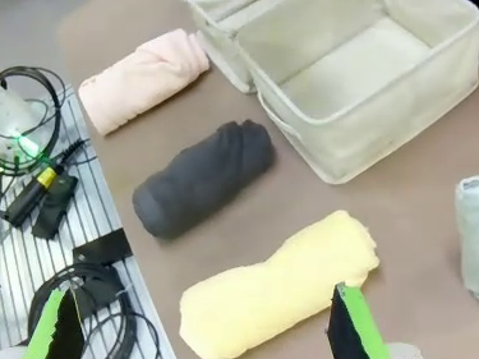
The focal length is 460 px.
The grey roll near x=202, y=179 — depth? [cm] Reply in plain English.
As far as I can tell, the grey roll near x=202, y=179 is 61.1 cm from the camera.
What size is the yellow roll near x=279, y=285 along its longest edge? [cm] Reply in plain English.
The span of the yellow roll near x=279, y=285 along its longest direction is 24.2 cm.
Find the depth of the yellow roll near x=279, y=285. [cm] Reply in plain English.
From the viewpoint of this photo, the yellow roll near x=279, y=285 is 48.9 cm away.
